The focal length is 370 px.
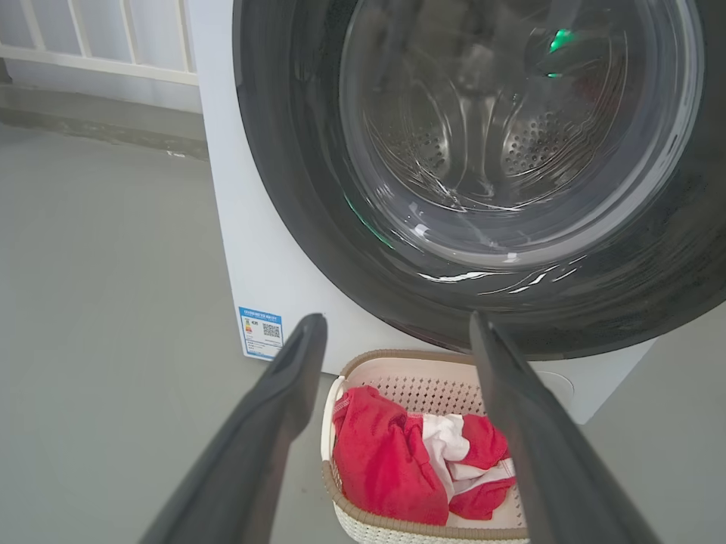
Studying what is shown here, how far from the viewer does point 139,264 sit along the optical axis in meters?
0.72

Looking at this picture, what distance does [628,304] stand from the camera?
36.6cm

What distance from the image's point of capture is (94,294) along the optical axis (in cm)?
65.0

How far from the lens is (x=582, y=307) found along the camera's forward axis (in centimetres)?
38.6

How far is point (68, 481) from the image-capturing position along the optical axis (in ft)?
1.43

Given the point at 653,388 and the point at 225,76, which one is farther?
the point at 653,388

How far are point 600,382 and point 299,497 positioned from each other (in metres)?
0.42

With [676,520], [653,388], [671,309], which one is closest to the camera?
[671,309]

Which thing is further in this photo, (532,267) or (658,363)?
(658,363)

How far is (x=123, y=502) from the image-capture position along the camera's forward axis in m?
0.43

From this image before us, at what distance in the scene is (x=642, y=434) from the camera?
1.922ft

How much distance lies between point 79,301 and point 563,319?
731 mm

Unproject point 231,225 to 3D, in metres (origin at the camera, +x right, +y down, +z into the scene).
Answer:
(-0.161, -0.057, 0.473)

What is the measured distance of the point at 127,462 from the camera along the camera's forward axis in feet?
1.51

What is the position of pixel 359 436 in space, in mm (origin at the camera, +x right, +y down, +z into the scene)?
(-4, 193, 426)

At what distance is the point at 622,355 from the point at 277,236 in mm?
457

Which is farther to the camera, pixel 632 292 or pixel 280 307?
pixel 280 307

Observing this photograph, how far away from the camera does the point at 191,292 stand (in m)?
0.69

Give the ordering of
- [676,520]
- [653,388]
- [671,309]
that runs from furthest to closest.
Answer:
[653,388] → [676,520] → [671,309]

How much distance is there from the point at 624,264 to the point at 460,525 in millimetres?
376

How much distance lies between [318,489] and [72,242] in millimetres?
653

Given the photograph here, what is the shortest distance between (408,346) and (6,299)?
645mm

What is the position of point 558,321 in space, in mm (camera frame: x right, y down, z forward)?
(220, 55, 393)
